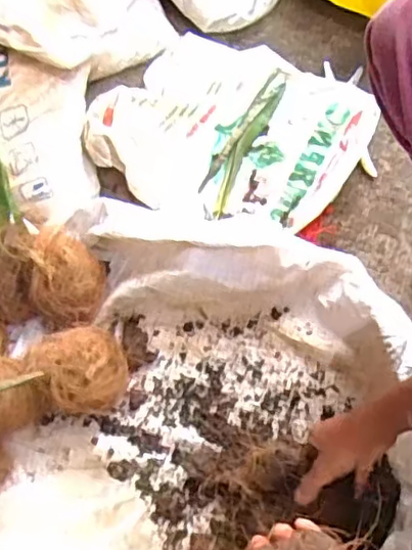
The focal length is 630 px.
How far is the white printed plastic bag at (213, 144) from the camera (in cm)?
84.1
